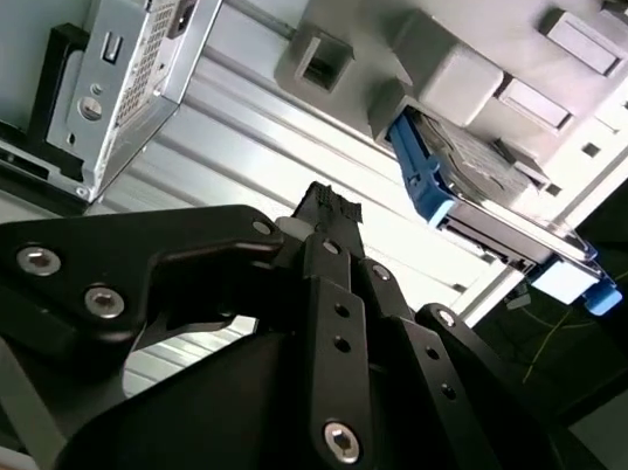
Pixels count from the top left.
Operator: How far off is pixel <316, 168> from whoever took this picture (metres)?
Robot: 0.377
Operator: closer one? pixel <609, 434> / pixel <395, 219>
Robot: pixel <395, 219>
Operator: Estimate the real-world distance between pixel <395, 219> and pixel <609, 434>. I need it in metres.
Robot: 1.707
